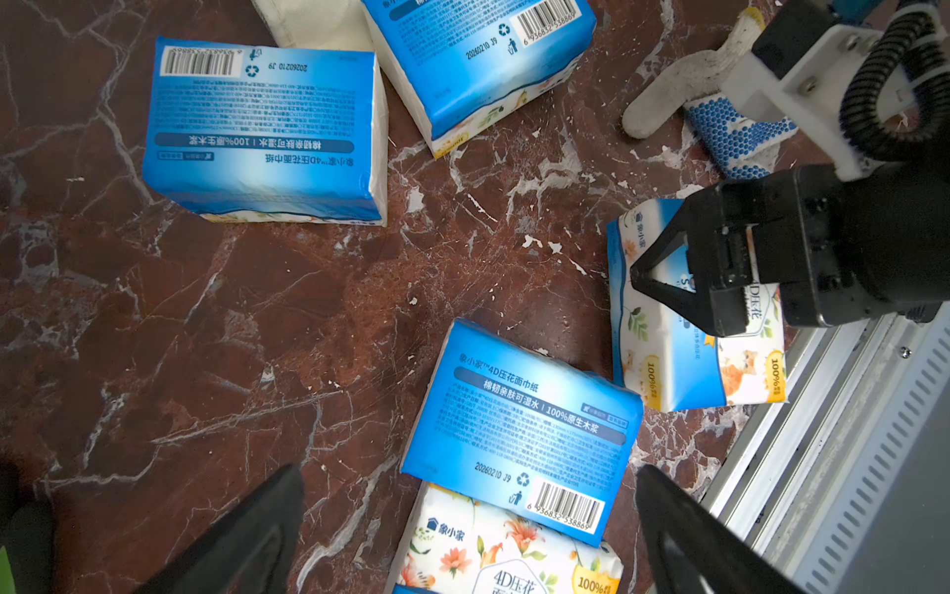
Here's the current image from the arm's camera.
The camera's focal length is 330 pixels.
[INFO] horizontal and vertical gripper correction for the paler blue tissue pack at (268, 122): Left: 12.2 cm, up: 8.4 cm
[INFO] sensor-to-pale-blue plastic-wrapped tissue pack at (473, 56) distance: 21.4 cm
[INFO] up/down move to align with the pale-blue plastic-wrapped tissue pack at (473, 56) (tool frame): Up: 11.9 cm
